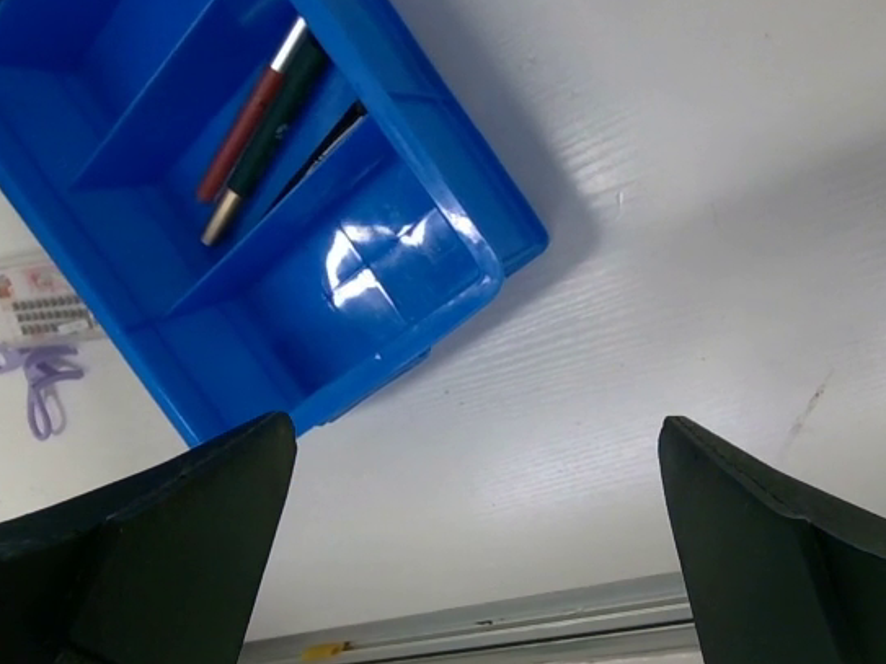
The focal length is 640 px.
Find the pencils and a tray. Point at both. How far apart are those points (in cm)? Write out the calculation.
Pencils: at (263, 132), depth: about 33.0 cm
Tray: at (379, 278), depth: about 34.9 cm
Gap in the image plane: about 9.3 cm
Depth gap = 34.9 - 33.0 = 1.9 cm
Straight-line distance = sqrt(gap in the image plane^2 + depth gap^2) = sqrt(9.3^2 + 1.9^2) = 9.5 cm
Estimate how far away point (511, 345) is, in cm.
33.8
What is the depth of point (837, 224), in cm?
27.0
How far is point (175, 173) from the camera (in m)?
0.37
